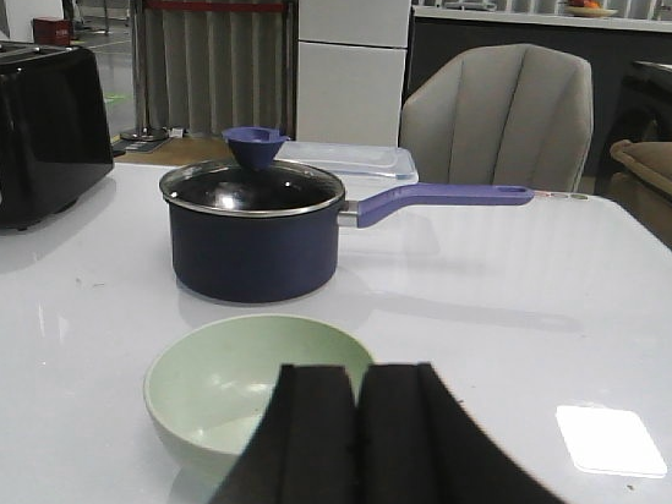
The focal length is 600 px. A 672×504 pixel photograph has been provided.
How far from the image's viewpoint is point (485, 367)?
0.47m

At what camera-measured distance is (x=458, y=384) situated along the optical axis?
1.484 ft

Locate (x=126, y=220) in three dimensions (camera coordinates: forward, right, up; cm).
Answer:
(71.0, -24.4, 3.7)

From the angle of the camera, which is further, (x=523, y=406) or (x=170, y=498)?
(x=523, y=406)

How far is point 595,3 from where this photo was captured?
10.098 feet

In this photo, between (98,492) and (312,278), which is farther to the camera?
(312,278)

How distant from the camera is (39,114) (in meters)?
0.65

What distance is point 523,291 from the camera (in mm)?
599

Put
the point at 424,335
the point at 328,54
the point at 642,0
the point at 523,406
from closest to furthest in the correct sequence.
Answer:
the point at 523,406 → the point at 424,335 → the point at 328,54 → the point at 642,0

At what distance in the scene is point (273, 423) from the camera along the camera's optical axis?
0.10m

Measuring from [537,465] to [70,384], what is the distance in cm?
31.9

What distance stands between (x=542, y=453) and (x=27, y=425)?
0.33 meters

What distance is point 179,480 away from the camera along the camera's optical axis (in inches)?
14.00

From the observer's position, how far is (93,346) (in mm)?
473

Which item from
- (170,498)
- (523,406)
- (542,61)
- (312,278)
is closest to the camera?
(170,498)

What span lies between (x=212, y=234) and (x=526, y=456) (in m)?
0.30

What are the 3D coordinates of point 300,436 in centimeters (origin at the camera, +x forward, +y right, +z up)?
(9.0, -0.5, -2.7)

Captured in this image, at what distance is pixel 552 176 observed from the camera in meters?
1.41

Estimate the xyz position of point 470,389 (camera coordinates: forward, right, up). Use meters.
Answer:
(0.446, 0.100, -0.102)

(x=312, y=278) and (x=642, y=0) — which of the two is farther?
(x=642, y=0)

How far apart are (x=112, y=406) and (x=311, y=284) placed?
0.696ft

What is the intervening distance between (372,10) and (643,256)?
255.9 centimetres

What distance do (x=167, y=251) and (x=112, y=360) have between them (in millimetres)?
198
